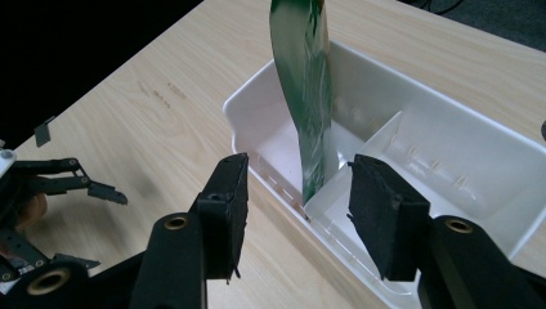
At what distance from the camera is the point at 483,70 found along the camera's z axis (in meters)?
0.317

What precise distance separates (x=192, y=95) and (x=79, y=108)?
208mm

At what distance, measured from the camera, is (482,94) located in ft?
1.001

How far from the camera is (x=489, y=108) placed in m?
0.296

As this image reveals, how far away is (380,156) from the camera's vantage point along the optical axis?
29.9 cm

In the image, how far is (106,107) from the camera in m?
0.445

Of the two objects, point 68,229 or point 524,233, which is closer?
point 524,233

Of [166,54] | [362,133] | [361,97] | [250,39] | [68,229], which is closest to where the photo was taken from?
[361,97]

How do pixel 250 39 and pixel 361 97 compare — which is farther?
pixel 250 39

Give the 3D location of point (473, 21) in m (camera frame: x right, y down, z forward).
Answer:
(0.809, -0.537, 1.120)

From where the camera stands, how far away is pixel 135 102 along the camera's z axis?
1.423 feet

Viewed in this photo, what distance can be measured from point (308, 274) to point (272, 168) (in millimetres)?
119

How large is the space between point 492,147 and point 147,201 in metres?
0.354

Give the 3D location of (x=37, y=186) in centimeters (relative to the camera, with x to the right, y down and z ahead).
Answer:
(-22.7, 3.1, 26.9)

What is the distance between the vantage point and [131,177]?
36.9 centimetres

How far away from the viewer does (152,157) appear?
0.375 meters

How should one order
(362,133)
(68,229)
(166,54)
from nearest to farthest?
(362,133)
(68,229)
(166,54)

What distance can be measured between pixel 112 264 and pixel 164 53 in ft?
1.098

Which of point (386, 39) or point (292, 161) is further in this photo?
point (386, 39)

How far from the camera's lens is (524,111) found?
0.939ft

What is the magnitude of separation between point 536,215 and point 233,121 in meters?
0.242

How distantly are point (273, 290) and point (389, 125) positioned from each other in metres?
0.189

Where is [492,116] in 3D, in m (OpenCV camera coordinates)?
(0.231, -0.040, 0.292)
